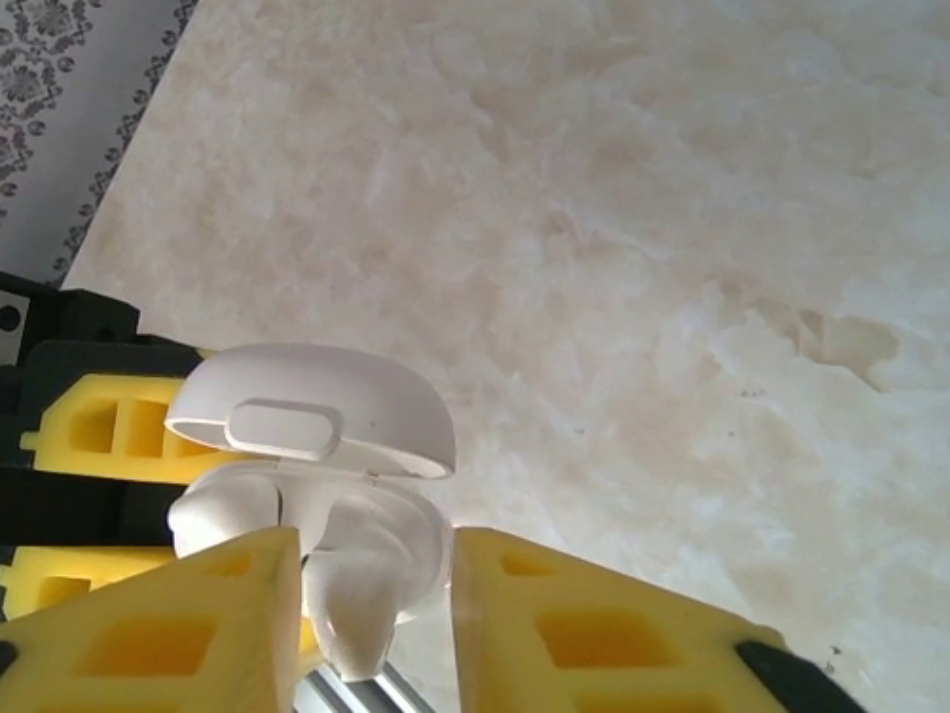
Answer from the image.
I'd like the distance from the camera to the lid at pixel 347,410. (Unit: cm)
Close to 11.4 centimeters.

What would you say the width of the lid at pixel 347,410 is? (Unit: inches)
About 0.7 inches across.

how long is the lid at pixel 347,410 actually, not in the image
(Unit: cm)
I'd say 4.4 centimeters.

